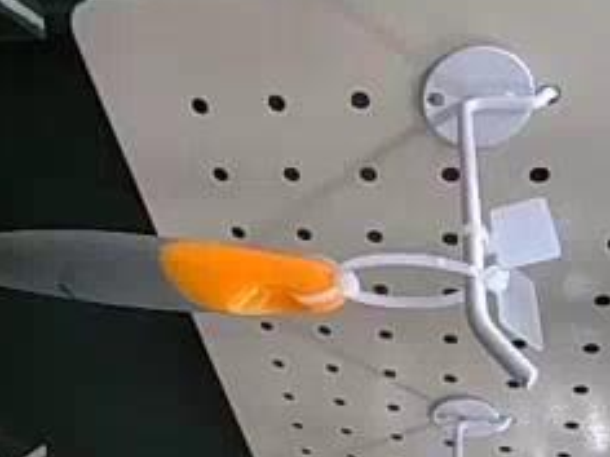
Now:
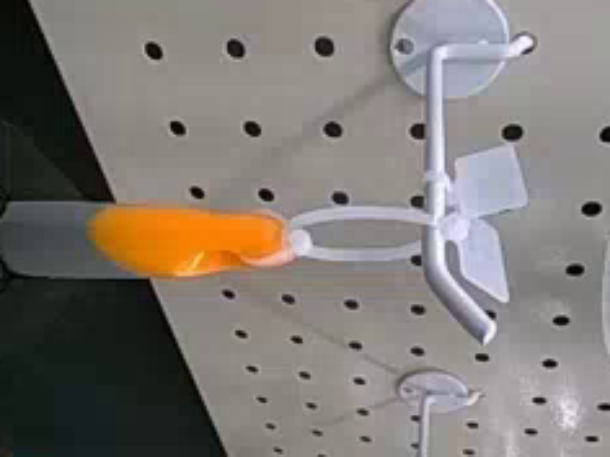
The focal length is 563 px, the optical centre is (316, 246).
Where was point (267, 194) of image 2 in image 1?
[305, 234]
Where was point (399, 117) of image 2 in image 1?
[431, 162]
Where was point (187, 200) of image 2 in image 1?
[229, 239]
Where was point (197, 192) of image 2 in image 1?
[238, 232]
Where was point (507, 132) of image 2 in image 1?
[535, 175]
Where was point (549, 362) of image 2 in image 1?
[580, 388]
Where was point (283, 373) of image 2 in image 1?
[318, 400]
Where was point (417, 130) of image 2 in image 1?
[448, 173]
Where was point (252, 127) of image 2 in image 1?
[291, 173]
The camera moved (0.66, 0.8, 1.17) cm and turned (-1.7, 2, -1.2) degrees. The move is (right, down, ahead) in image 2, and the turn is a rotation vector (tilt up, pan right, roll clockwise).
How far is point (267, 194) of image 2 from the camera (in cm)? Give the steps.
Same point in image 1: (305, 234)
Lens distortion: small
Corrected for the turn = (305, 234) rotated by (1.7, -2, 1.2) degrees = (286, 217)
Disparity in y = 217 - 194 = 23 px
Pixels from centre = 217 - 246 = -29 px
Depth = (focal length * move down - pixels from centre * move ahead) / disparity = (563 * 0.8 - (-29) * 1.17) / 23 = (450.4 - (-33.93)) / 23 = 484.33 / 23 = 21.1 cm
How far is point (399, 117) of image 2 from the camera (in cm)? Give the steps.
Same point in image 1: (431, 162)
Lens distortion: small
Corrected for the turn = (431, 162) rotated by (1.7, -2, 1.2) degrees = (413, 148)
Disparity in y = 148 - 117 = 31 px
Pixels from centre = 148 - 246 = -98 px
Depth = (focal length * move down - pixels from centre * move ahead) / disparity = (563 * 0.8 - (-98) * 1.17) / 31 = (450.4 - (-114.66)) / 31 = 565.06 / 31 = 18.2 cm
